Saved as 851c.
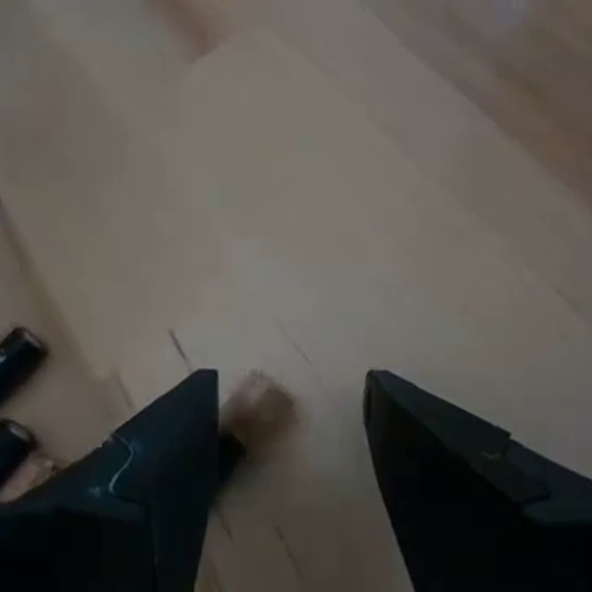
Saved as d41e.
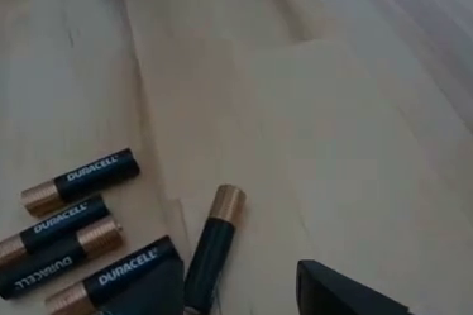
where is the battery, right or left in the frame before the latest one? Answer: Left.
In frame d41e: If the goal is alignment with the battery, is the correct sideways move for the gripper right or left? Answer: Left.
